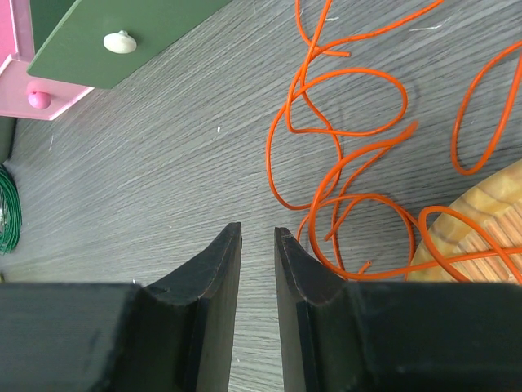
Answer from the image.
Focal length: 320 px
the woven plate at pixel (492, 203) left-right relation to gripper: Right
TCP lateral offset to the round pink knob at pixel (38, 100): Left by 8.8 inches
